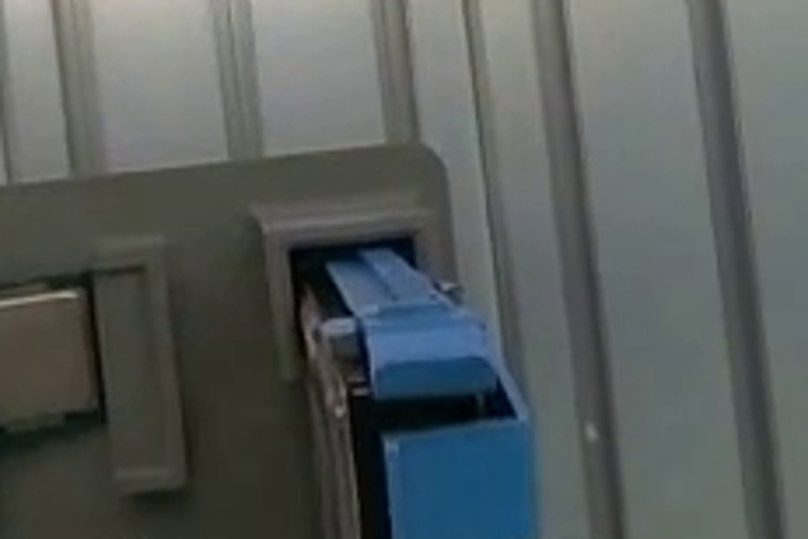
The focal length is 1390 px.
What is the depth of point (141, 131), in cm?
35.0
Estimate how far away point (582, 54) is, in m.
0.353
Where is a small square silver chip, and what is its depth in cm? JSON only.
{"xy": [19, 362], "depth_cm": 33.0}
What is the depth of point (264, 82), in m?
0.351
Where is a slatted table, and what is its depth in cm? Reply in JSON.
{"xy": [718, 26], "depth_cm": 35.6}
